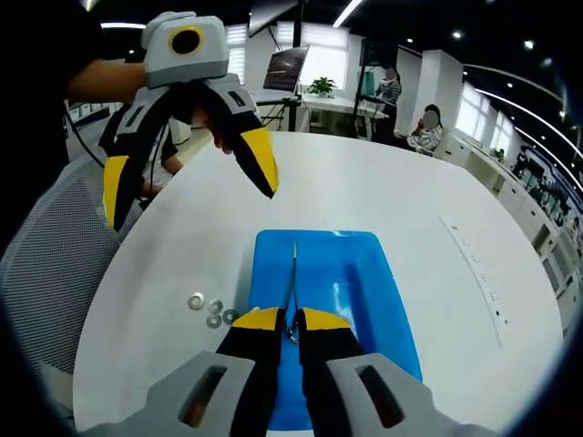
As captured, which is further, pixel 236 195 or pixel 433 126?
pixel 433 126

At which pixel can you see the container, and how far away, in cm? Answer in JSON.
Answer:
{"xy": [364, 301], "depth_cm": 17.9}

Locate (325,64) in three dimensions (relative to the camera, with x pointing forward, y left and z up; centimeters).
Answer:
(287.3, -66.2, 320.6)

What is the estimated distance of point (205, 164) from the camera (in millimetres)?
411

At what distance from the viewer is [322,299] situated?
0.610ft

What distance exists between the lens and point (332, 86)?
2.459 meters

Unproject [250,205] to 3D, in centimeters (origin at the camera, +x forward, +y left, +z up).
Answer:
(29.9, 6.8, 2.7)

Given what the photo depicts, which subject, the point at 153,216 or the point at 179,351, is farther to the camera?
the point at 153,216

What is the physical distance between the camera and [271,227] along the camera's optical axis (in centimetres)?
26.6

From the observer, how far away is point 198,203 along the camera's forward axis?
0.295m

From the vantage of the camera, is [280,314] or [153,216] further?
[153,216]

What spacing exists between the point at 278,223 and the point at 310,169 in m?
0.191

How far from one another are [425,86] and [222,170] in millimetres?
4339

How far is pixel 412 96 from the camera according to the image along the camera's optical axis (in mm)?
2873

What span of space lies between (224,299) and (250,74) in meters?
4.434

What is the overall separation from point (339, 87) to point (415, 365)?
430.7 cm

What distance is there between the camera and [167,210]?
27.7 cm

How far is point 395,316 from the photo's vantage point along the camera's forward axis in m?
0.128
